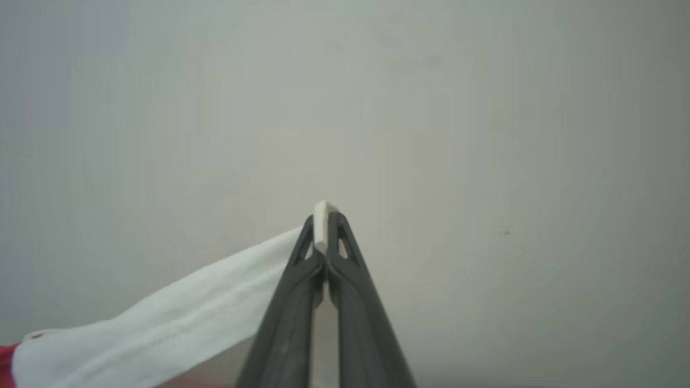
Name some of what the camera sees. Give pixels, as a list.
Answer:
- white sleeve (165, 327)

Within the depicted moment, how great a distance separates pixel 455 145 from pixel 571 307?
1.110 feet

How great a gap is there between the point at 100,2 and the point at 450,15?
585mm

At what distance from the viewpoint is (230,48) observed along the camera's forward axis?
49.8 centimetres

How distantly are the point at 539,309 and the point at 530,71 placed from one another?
1.285 feet

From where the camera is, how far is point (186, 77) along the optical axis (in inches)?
20.18

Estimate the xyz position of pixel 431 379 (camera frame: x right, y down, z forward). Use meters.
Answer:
(0.157, 0.336, 0.528)

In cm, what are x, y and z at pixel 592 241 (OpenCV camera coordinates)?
(40.7, 7.8, 48.0)

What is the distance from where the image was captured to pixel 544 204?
48.3 centimetres

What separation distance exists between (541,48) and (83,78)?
0.78 m

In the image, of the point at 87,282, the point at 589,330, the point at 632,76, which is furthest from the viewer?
the point at 87,282

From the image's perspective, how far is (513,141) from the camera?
47.8cm

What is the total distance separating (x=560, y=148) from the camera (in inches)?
18.53

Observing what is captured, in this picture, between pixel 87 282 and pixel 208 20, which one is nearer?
pixel 208 20

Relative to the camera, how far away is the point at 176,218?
54.5cm

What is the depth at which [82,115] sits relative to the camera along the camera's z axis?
0.53m

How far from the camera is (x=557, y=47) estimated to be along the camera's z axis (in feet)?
1.38

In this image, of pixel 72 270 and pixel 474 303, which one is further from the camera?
pixel 72 270
